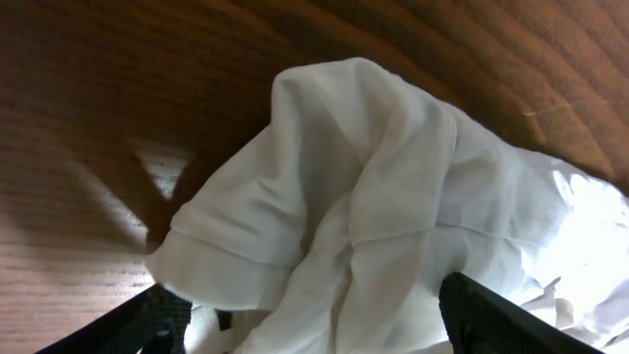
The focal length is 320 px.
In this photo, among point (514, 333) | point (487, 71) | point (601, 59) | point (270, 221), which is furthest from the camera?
point (601, 59)

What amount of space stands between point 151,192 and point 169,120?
2.2 centimetres

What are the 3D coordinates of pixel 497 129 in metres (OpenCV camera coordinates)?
(0.077, -0.021, 0.136)

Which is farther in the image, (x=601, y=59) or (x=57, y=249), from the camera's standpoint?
(x=601, y=59)

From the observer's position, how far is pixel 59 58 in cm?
7.2

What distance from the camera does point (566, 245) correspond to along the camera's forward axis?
13.1cm

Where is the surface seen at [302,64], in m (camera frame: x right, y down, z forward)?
(-0.004, -0.033, 0.093)

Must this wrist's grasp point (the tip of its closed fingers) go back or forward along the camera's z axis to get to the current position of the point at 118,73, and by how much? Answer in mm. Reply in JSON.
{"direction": "back", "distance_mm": 18}

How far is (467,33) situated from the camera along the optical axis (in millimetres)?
110

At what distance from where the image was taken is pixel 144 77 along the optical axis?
0.263 feet

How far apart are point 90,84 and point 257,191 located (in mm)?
48

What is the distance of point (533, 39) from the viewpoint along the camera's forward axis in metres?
0.123

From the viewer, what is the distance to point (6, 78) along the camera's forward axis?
0.231 ft

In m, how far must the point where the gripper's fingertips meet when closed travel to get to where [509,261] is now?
0.066

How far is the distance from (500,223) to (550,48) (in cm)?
8.2

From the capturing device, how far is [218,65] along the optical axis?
0.280 ft

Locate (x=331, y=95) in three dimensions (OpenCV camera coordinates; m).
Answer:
(0.004, -0.021, 0.081)

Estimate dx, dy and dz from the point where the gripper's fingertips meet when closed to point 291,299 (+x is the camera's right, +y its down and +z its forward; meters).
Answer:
(-0.006, 0.000, -0.007)

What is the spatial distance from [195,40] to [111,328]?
0.068 meters

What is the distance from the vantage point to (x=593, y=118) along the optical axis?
15.9 centimetres

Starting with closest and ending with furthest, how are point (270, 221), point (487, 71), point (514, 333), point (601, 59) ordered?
point (514, 333), point (270, 221), point (487, 71), point (601, 59)

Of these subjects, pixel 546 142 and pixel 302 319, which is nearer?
pixel 302 319

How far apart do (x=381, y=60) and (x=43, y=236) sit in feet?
0.364

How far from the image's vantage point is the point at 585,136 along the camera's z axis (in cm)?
16.3

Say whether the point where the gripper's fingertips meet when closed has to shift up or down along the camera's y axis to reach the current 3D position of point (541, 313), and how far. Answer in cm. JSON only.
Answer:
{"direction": "down", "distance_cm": 2.7}

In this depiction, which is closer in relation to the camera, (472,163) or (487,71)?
(472,163)
